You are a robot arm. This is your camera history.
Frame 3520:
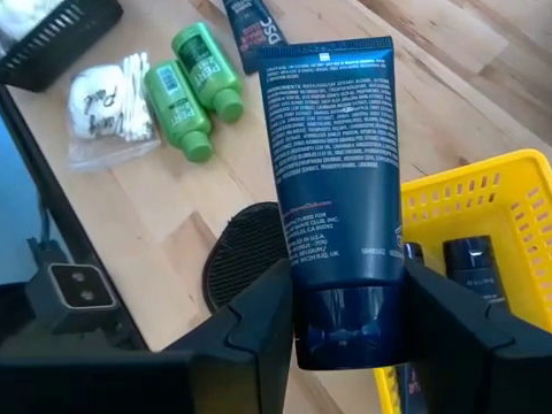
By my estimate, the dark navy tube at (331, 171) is 4 inches from the camera.
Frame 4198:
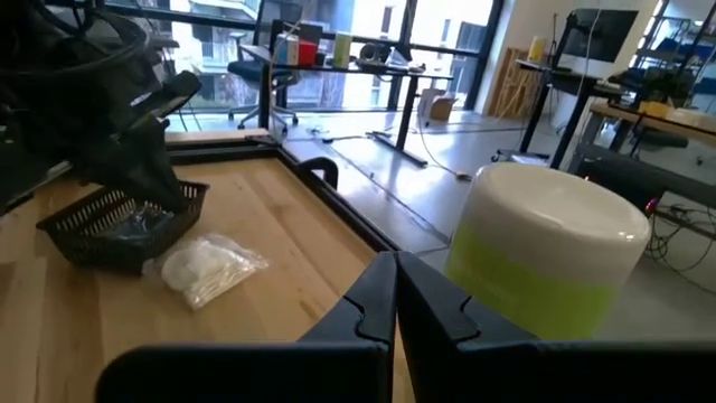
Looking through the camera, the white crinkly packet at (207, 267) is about 16 inches away.
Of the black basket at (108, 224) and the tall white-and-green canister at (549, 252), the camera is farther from the black basket.
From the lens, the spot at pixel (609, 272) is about 8 inches away.
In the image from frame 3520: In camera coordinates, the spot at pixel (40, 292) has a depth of 11 inches.
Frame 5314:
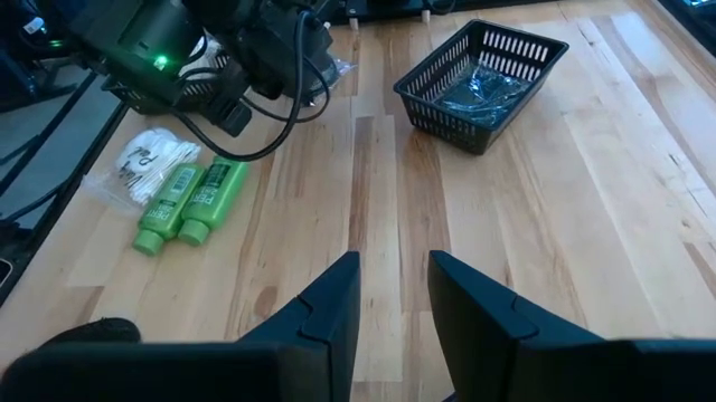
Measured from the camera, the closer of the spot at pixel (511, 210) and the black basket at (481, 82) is the spot at pixel (511, 210).
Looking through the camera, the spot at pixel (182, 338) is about 11 inches away.
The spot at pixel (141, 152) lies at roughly 15 inches from the camera.
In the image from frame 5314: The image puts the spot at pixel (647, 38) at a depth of 17 inches.
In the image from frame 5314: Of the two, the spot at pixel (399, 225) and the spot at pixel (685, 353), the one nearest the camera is the spot at pixel (685, 353).
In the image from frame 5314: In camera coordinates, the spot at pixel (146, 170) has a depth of 15 inches.
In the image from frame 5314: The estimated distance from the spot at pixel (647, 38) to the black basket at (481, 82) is 9 inches.
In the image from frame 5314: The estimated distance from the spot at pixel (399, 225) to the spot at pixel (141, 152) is 11 inches.
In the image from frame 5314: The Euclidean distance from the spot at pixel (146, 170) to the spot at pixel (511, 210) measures 14 inches.
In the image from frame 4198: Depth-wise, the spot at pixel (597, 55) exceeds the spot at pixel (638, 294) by 17 inches.
